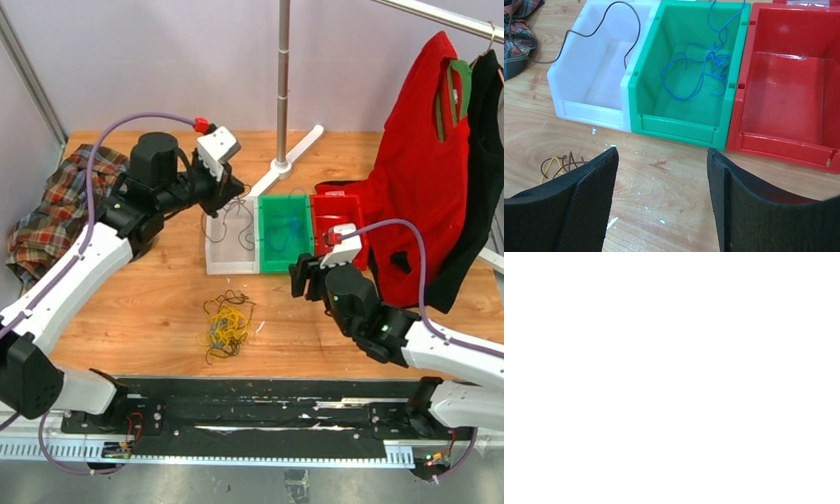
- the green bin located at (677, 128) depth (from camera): 0.271 m
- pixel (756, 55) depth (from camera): 0.334 m
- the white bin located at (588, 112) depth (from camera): 0.306 m
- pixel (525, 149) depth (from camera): 0.351 m
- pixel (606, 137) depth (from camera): 0.332 m
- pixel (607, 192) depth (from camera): 0.125 m
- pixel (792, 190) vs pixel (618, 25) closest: Pixel (792, 190)
